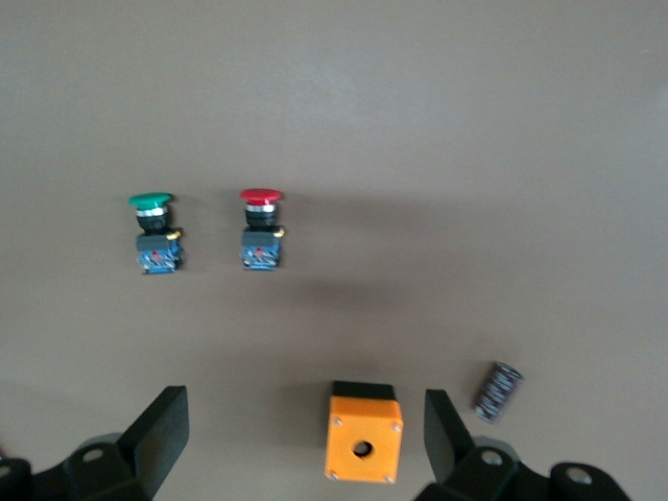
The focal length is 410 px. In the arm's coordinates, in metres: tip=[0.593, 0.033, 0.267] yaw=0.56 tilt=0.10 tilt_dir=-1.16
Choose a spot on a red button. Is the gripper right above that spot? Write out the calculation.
Red button: at (262, 224)
Spot straight below the gripper: (327, 254)
Gap right in the image: about -0.063 m
Gap up in the image: about 0.036 m
Image right, in the arm's axes = (cos(yaw), sin(yaw)) = (cos(0.56), sin(0.56)) = (0.847, 0.531)
Image up, in the arm's axes = (-sin(yaw), cos(yaw)) = (-0.531, 0.847)
Move = gap right * image right + gap up * image up = -0.063 * (0.847, 0.531) + 0.036 * (-0.531, 0.847) = (-0.072, -0.003) m
New position = tip + move = (0.593, 0.033) + (-0.072, -0.003) = (0.521, 0.030) m
Distance to move = sqrt((-0.072)^2 + (-0.003)^2) = 0.072 m
Lined up (within 0.02 m)? 0.072 >= 0.02, so no
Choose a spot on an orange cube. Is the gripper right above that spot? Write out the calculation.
Orange cube: at (363, 430)
Spot straight below the gripper: (327, 254)
Gap right in the image: about 0.034 m
Gap up in the image: about -0.171 m
Image right, in the arm's axes = (cos(yaw), sin(yaw)) = (cos(0.56), sin(0.56)) = (0.847, 0.531)
Image up, in the arm's axes = (-sin(yaw), cos(yaw)) = (-0.531, 0.847)
Move = gap right * image right + gap up * image up = 0.034 * (0.847, 0.531) + (-0.171) * (-0.531, 0.847) = (0.120, -0.127) m
New position = tip + move = (0.593, 0.033) + (0.120, -0.127) = (0.713, -0.094) m
Distance to move = sqrt(0.120^2 + (-0.127)^2) = 0.175 m
Lined up (within 0.02 m)? 0.175 >= 0.02, so no
